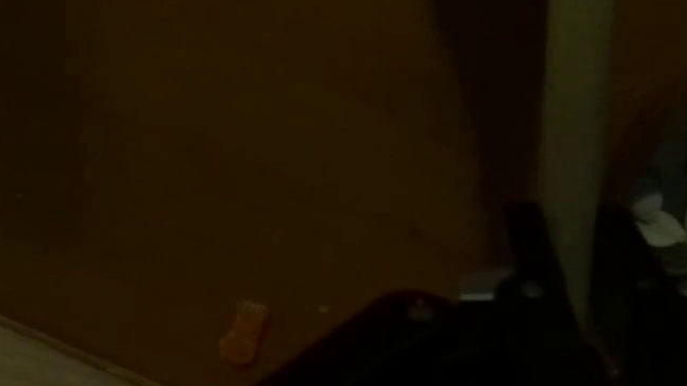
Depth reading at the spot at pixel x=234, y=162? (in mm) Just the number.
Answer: 268
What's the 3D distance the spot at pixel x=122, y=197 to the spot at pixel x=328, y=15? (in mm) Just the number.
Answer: 104
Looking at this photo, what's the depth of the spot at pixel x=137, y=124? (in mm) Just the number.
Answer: 270
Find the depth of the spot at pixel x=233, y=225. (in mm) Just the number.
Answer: 280
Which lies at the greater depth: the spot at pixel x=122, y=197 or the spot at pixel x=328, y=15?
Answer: spot at pixel x=122, y=197
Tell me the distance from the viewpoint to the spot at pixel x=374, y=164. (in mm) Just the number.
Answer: 256
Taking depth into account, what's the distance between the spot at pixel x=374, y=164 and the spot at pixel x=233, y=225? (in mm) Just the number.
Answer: 58
